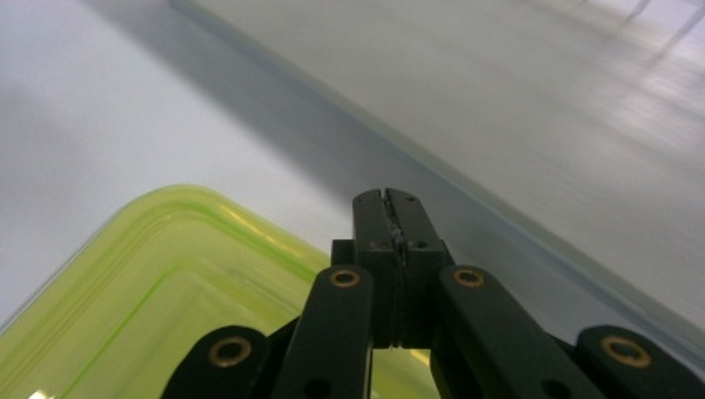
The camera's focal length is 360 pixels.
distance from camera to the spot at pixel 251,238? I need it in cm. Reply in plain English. Approximately 16.4 centimeters.
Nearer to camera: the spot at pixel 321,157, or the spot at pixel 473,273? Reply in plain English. The spot at pixel 473,273, it seems.
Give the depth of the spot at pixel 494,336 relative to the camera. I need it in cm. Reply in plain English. Roughly 5.6 centimeters from the viewpoint.
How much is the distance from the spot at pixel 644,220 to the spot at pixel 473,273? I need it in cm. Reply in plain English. It's about 11.9 centimeters.
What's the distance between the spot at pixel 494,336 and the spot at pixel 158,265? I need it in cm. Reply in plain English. Roughly 15.1 centimeters.
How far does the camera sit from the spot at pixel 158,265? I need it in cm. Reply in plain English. Roughly 16.1 centimeters from the viewpoint.
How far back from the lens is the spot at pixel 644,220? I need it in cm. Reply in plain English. 14.6 centimeters, roughly.
